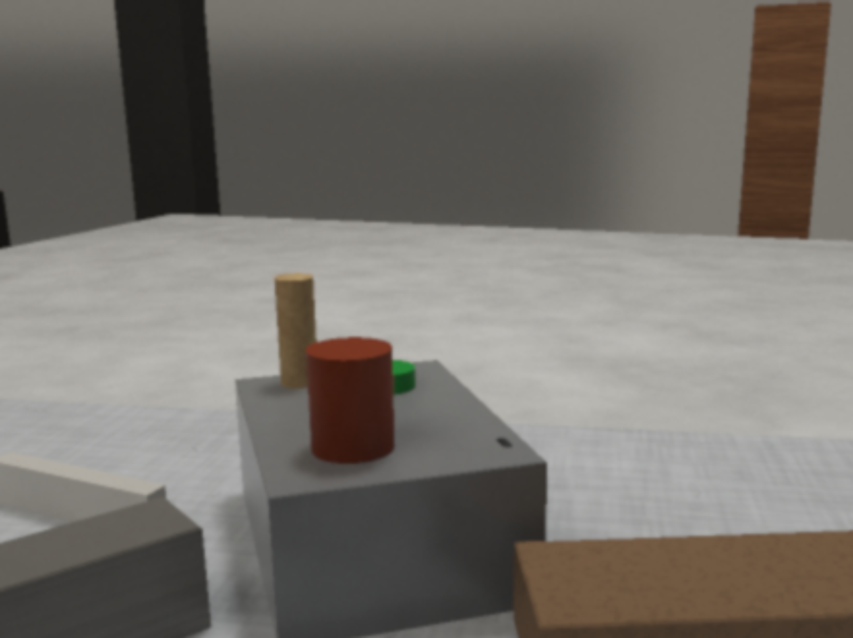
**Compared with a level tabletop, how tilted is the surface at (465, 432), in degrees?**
About 0 deg

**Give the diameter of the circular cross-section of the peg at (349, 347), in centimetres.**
About 3.1 cm

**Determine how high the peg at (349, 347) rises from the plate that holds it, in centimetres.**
About 3.8 cm

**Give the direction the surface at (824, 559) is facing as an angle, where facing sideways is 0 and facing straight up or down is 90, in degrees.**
About 90 deg

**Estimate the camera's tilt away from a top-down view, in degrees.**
About 76 deg

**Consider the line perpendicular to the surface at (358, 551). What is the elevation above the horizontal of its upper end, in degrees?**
About 0 deg

